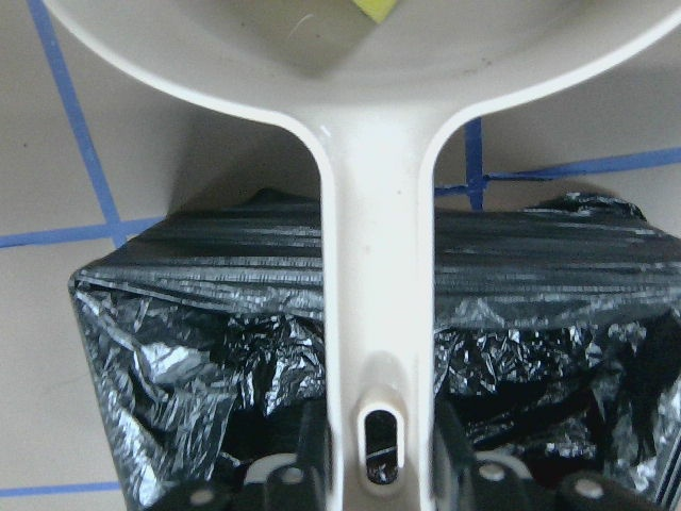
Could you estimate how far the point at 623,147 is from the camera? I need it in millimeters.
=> The camera is 294 mm from the point at 623,147.
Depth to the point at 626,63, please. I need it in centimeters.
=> Approximately 27.6 cm.
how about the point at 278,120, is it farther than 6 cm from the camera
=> Yes.
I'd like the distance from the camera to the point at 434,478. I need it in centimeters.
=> Somewhere near 14.1 cm.
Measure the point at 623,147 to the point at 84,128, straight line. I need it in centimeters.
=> 32.5 cm or so.
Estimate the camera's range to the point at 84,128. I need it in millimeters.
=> Maybe 301 mm.
